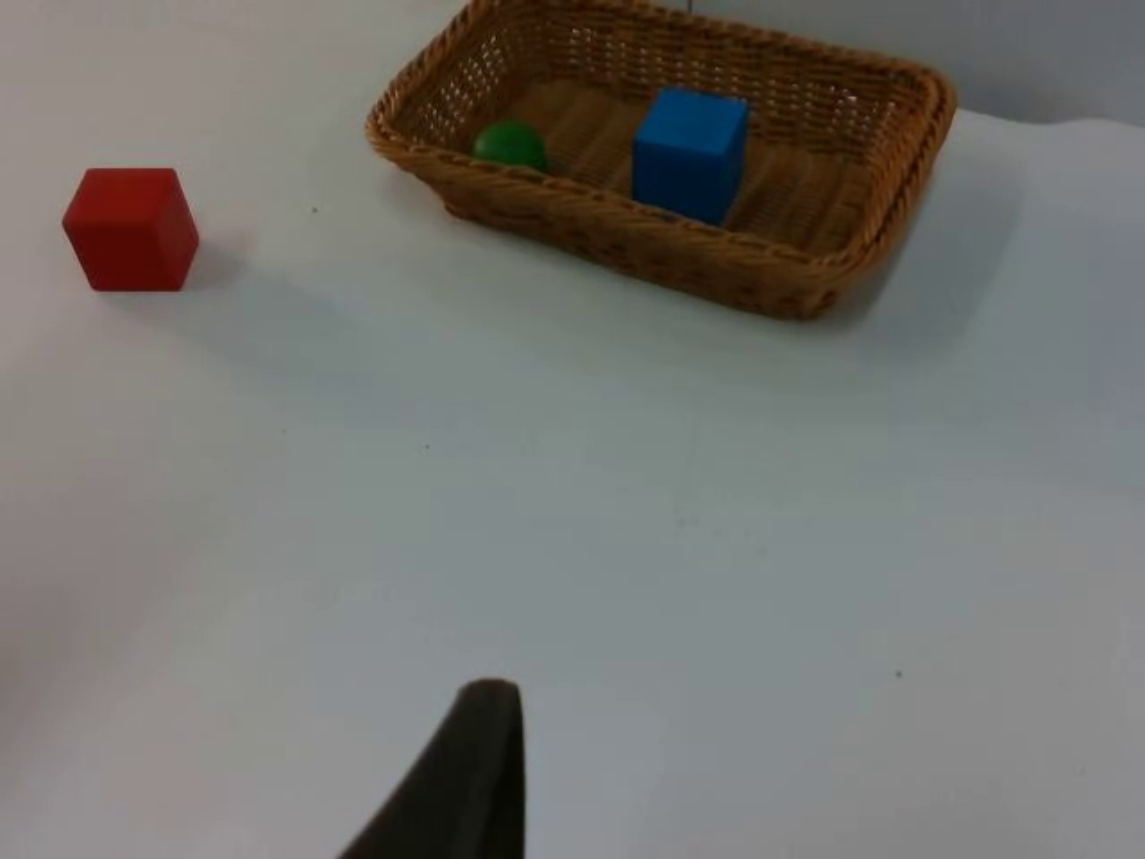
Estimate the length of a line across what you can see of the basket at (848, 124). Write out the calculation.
Physical span ≈ 29.5 cm
Endpoints: (390, 85), (913, 206)
Span in the image = √((913 − 390)² + (206 − 85)²) = 537 px
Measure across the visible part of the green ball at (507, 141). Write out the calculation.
Physical span ≈ 3.6 cm
Endpoints: (479, 136), (543, 149)
Span in the image = √((543 − 479)² + (149 − 136)²) = 65 px
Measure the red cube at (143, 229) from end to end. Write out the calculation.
Physical span ≈ 6.8 cm
Endpoints: (65, 229), (195, 229)
Span in the image = 195 − 65 = 130 px
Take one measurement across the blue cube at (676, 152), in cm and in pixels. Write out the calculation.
Physical span ≈ 6.0 cm
Endpoints: (635, 145), (742, 165)
Span in the image = √((742 − 635)² + (165 − 145)²) = 109 px
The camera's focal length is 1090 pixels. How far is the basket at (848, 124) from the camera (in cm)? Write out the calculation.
Distance = focal length × physical span / span in the image = 1090 × 29.5 / 537 = 59.9 cm
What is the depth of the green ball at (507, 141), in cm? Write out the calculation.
Distance = focal length × physical span / span in the image = 1090 × 3.6 / 65 = 60.4 cm
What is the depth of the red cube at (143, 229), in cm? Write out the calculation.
Distance = focal length × physical span / span in the image = 1090 × 6.8 / 130 = 57.0 cm
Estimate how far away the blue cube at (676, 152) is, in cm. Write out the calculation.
Distance = focal length × physical span / span in the image = 1090 × 6.0 / 109 = 60.0 cm
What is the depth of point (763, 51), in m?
0.638
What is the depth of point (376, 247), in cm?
62.4
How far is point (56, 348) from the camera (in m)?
0.576
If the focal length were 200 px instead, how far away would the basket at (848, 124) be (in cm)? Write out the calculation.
Distance = focal length × physical span / span in the image = 200 × 29.5 / 537 = 11.0 cm
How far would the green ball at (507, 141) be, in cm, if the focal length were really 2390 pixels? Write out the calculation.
Distance = focal length × physical span / span in the image = 2390 × 3.6 / 65 = 132.4 cm
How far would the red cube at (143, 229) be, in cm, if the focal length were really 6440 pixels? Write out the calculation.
Distance = focal length × physical span / span in the image = 6440 × 6.8 / 130 = 336.9 cm
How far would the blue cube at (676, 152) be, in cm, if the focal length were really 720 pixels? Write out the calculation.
Distance = focal length × physical span / span in the image = 720 × 6.0 / 109 = 39.6 cm
